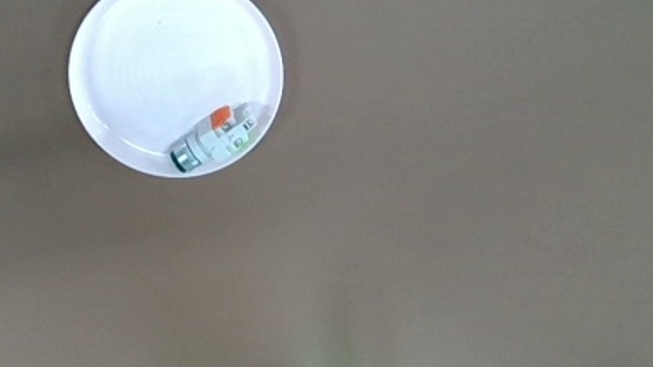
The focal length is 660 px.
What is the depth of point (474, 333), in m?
0.742
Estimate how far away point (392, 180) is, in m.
0.649
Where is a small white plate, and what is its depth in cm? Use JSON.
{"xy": [175, 45], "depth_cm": 57.2}
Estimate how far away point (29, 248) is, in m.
0.655
